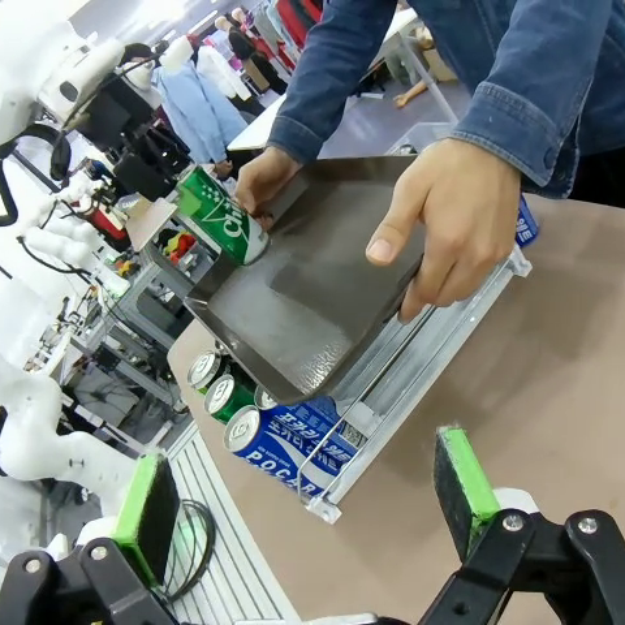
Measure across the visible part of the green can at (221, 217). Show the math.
True size ~ 4.9 cm
Opposite edges: (205, 233), (236, 203)
Size in pixels = sqrt((236 - 205)**2 + (233 - 203)**2) = 43 px
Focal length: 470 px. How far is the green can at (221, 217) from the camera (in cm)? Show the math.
Distance = focal length * true size / size in pixels = 470 * 4.9 / 43 = 53.6 cm
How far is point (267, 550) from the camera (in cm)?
52.3
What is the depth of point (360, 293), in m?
0.454
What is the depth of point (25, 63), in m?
0.358
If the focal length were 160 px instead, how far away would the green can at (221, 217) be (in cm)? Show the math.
Distance = focal length * true size / size in pixels = 160 * 4.9 / 43 = 18.2 cm
